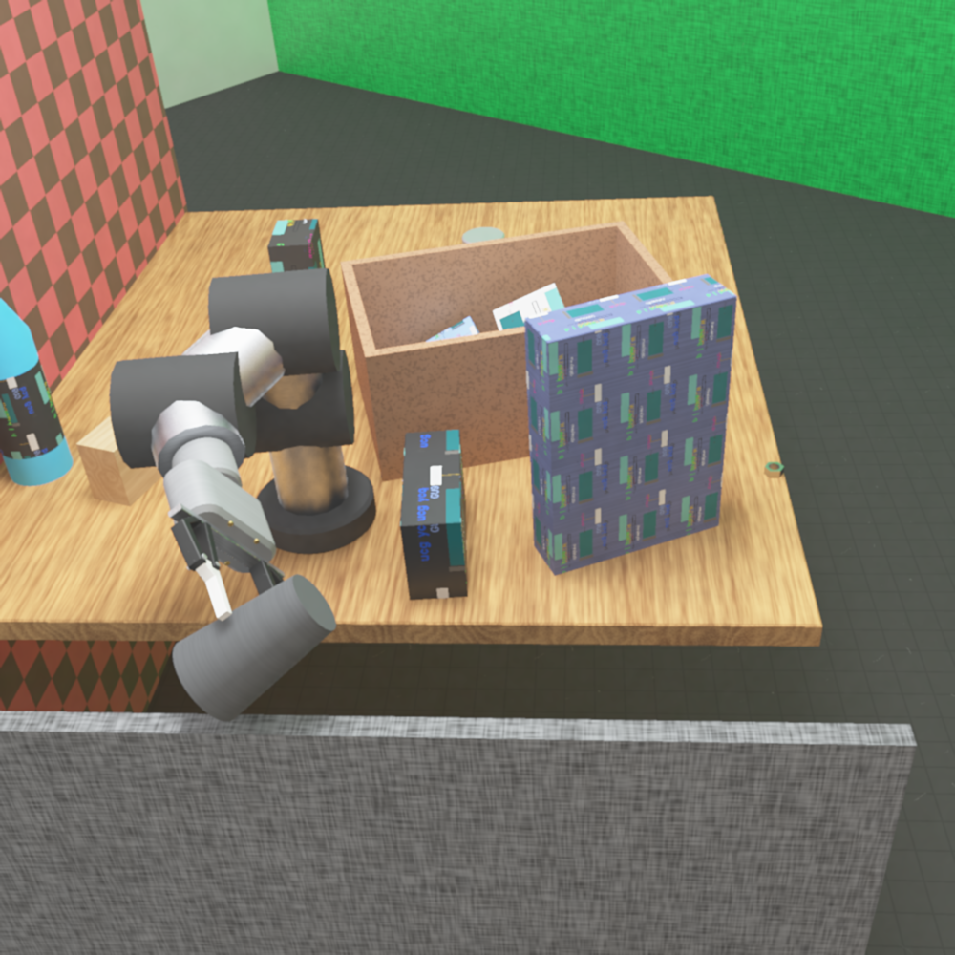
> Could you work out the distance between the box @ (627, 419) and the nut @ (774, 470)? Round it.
roughly 1 ft
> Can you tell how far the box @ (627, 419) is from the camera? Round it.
4 ft, roughly.
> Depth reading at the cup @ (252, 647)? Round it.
About 3 ft.
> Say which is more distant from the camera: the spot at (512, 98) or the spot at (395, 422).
The spot at (512, 98) is further away.
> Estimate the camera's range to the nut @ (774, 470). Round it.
About 4 ft from the camera.
